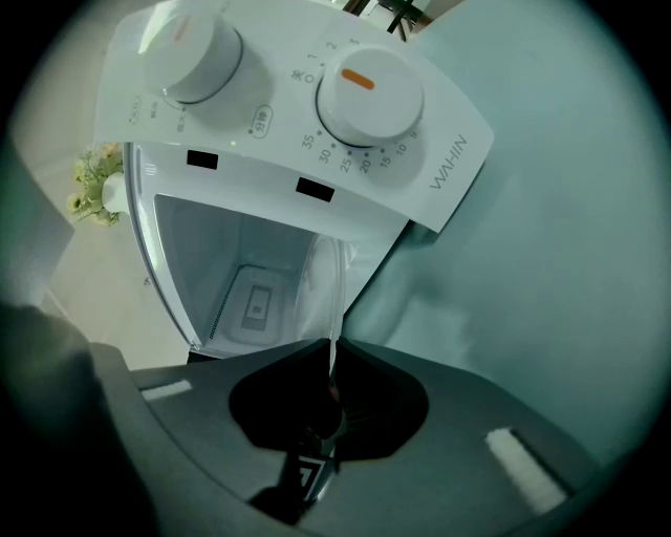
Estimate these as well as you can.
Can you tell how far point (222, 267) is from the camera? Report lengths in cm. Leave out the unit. 30.0
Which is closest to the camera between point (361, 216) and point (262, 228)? point (361, 216)
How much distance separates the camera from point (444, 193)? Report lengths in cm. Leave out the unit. 7.8
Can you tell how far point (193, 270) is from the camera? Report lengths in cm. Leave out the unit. 18.9
